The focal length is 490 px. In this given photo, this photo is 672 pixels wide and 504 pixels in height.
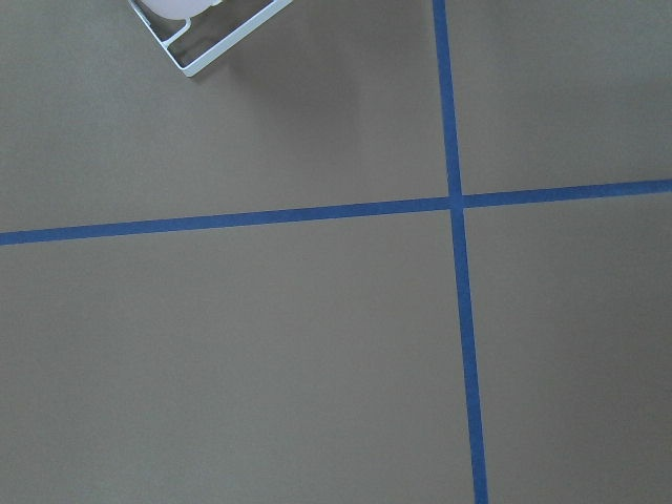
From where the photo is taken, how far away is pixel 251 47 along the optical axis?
387 mm

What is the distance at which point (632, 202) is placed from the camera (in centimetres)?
36.3

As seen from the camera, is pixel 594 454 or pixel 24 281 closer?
pixel 594 454

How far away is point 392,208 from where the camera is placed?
37.4 centimetres

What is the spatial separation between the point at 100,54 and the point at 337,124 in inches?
7.97

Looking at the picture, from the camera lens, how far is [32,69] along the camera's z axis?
1.307 ft

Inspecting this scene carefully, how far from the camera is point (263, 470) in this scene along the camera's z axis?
14.61 inches

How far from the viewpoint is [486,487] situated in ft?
1.180

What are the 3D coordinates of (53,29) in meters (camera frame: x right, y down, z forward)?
(-0.233, -0.185, 0.399)

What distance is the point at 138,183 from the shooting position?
0.388m

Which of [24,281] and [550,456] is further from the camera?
[24,281]

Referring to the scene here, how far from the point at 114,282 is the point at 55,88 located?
16.7 centimetres

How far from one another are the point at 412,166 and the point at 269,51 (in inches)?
5.70

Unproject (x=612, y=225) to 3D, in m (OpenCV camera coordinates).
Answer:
(0.205, -0.022, 0.363)

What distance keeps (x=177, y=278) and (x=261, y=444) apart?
143mm

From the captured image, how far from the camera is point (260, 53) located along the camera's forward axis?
1.267ft
